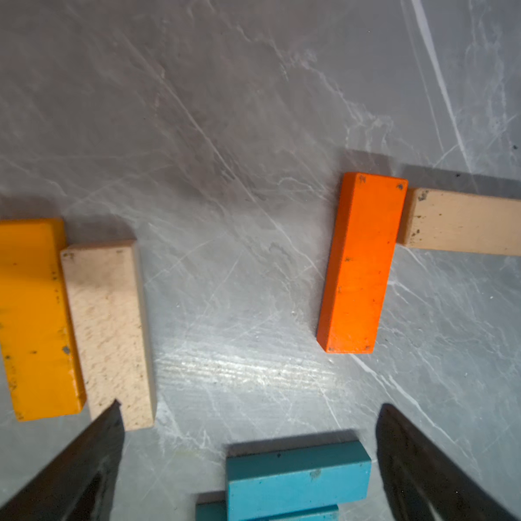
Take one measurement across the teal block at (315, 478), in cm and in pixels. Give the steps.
Physical span ≈ 8.9 cm
Edge pixels: (227, 490), (369, 471)
Span in pixels = sqrt((369 - 227)^2 + (490 - 471)^2) = 143 px
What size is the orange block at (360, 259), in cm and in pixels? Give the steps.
Physical span ≈ 8.9 cm
Edge pixels: (344, 352), (376, 175)
Span in pixels = sqrt((376 - 344)^2 + (352 - 175)^2) = 180 px
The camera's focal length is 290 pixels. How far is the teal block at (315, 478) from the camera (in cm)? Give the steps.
Depth = focal length * physical span / span in pixels = 290 * 8.9 / 143 = 18.0 cm
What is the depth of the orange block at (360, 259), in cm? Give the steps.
Depth = focal length * physical span / span in pixels = 290 * 8.9 / 180 = 14.3 cm
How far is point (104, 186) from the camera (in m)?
0.133
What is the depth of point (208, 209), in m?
0.144
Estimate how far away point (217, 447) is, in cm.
17.6
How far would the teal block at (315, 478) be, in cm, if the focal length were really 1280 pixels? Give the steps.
Depth = focal length * physical span / span in pixels = 1280 * 8.9 / 143 = 79.7 cm
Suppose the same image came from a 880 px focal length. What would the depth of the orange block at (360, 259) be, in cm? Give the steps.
Depth = focal length * physical span / span in pixels = 880 * 8.9 / 180 = 43.5 cm
